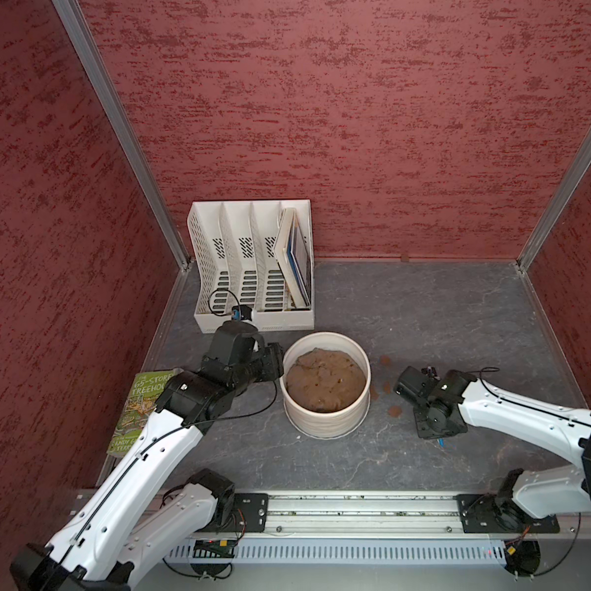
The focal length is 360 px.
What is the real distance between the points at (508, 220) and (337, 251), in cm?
57.1
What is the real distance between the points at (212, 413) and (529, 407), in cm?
45.1
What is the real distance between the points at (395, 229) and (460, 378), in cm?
66.5
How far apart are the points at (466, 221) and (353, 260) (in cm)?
39.2
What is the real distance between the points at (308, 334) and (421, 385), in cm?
29.3
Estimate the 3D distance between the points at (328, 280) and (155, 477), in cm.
81.2
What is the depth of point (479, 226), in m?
1.167
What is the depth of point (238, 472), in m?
0.811
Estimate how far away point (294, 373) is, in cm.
84.5
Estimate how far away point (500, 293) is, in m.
1.154
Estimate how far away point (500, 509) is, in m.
0.667
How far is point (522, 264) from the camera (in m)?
1.261
